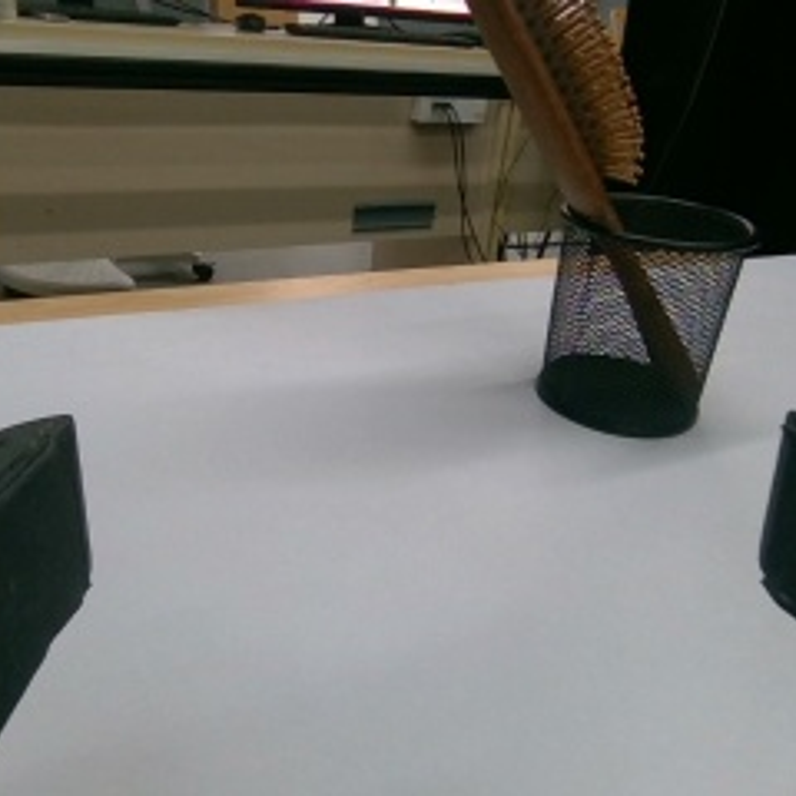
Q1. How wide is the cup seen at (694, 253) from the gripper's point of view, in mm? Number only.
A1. 76

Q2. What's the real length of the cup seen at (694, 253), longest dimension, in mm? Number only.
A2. 123

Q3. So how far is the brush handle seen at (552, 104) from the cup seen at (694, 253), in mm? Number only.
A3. 88

